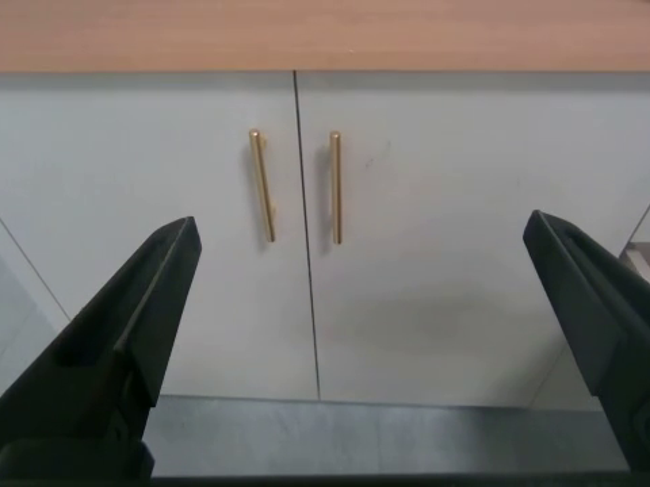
Estimate how far from the lens the point at (333,444) is. Give it in cm.
94
Estimate how far from the lens the white double cabinet doors seen at (443,257) is. Give it in cm.
56
Estimate how far from the lens the point at (18,119) is. Give it in cm.
45
Estimate how far from the lens the point at (325,157) is. Give it in cm.
46
Estimate how far from the lens the point at (225,317) is. Give it in cm.
68
Estimate how far from the lens the point at (501,460) is. Give it in cm.
89
How far away from the viewer does the point at (637,141) sit (cm)?
43
Taking depth into account, what's the distance between the point at (501,460) and the white double cabinet doors seen at (443,257) (cm)?
58
